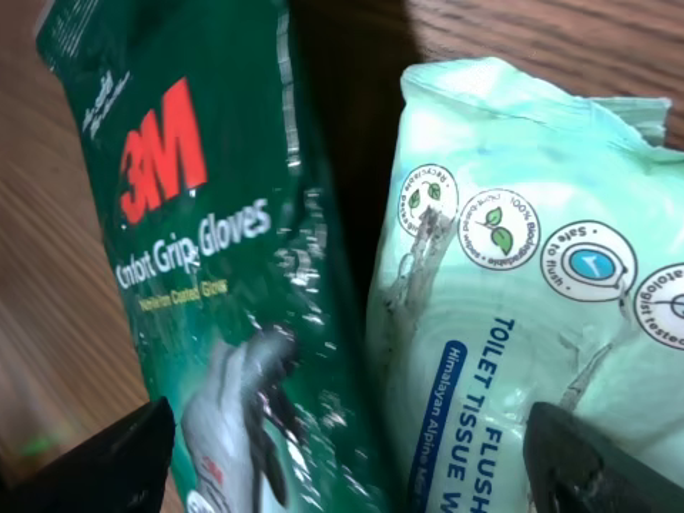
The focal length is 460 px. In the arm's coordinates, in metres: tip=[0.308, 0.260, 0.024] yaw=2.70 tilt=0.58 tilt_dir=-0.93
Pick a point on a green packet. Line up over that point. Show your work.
Green packet: at (204, 151)
Spot straight below the gripper: (349, 424)
Error right in the picture ≈ -0.047 m
Error up in the picture ≈ 0.055 m
Picture right, in the arm's axes = (cos(yaw), sin(yaw)) = (cos(2.70), sin(2.70)) = (-0.904, 0.427)
Picture up, in the arm's axes = (-sin(yaw), cos(yaw)) = (-0.427, -0.904)
Move = error right × picture right + error up × picture up = -0.047 × (-0.904, 0.427) + 0.055 × (-0.427, -0.904) = (0.019, -0.070) m
Goal = tip + move = (0.308, 0.260) + (0.019, -0.070) = (0.327, 0.190) m
Length of the move = √(0.019² + (-0.070)²) = 0.073 m
Lined up before moving (within 0.02 m)? 0.073 ≥ 0.02, so no
